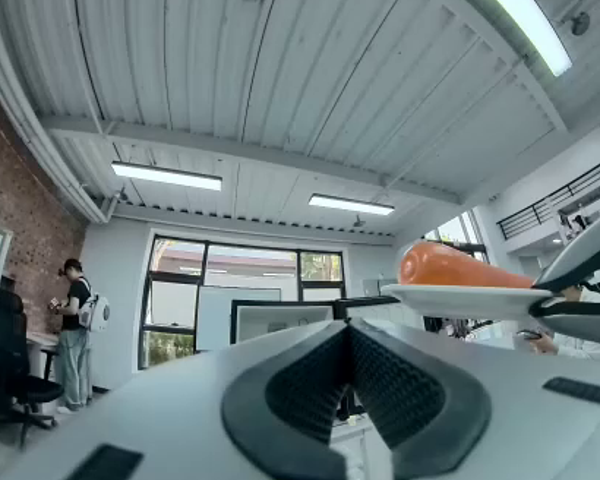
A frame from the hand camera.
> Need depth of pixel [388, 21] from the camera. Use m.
0.99
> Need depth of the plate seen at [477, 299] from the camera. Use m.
0.09
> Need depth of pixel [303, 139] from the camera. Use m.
2.12
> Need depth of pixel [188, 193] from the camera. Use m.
3.09
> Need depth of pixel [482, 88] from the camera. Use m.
1.31
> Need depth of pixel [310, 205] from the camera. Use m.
3.45
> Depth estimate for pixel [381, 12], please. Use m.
0.94
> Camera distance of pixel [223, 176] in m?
2.71
